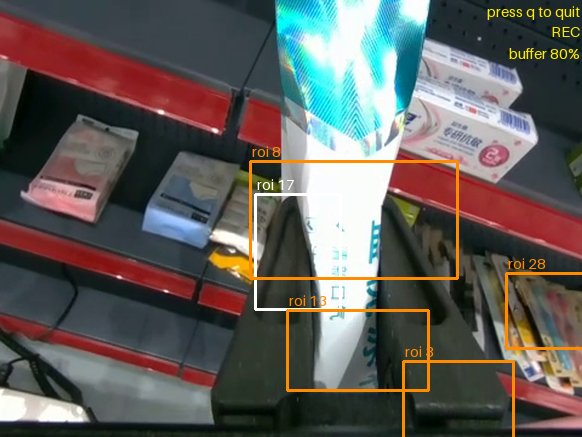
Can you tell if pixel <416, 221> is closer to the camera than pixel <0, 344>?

yes

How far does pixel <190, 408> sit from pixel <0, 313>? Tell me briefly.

Roughly 543 mm.

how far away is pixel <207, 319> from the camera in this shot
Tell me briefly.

Approximately 1116 mm.

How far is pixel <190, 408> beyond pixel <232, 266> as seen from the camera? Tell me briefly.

346 mm behind.

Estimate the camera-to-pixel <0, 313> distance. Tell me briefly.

1028 mm or so.

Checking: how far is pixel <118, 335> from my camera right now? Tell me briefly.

Somewhere near 1057 mm.

